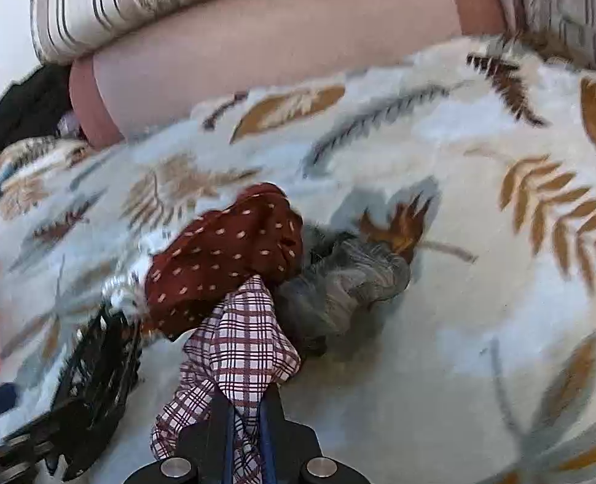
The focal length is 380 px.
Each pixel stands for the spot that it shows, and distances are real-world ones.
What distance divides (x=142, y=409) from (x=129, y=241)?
0.186 metres

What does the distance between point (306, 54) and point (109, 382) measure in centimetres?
53.3

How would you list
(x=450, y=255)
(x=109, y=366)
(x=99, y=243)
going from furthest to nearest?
(x=99, y=243)
(x=450, y=255)
(x=109, y=366)

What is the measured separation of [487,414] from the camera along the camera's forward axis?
14.8 cm

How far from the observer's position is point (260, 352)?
116 millimetres

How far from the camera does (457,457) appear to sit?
13.8 centimetres

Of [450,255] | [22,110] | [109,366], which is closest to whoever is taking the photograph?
[109,366]

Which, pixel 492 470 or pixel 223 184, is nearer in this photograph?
pixel 492 470

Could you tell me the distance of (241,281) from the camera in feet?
0.480

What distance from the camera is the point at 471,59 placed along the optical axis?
0.438m

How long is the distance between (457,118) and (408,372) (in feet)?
0.874

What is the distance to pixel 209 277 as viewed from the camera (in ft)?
0.482

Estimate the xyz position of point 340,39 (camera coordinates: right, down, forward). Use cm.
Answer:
(7.5, -31.7, 52.7)

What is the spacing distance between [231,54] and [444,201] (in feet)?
1.450

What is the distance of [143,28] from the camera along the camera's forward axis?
52.6cm

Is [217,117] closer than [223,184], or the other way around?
[223,184]

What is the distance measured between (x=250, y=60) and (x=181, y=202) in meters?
0.322

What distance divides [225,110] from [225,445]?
1.664ft

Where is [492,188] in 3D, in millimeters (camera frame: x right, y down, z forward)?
(147, -44, 256)

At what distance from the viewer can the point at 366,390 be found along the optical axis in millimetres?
176

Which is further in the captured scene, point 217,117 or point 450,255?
point 217,117

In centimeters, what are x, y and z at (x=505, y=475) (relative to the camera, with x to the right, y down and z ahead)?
(9.7, 9.6, 12.4)

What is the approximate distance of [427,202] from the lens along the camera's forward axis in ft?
0.874
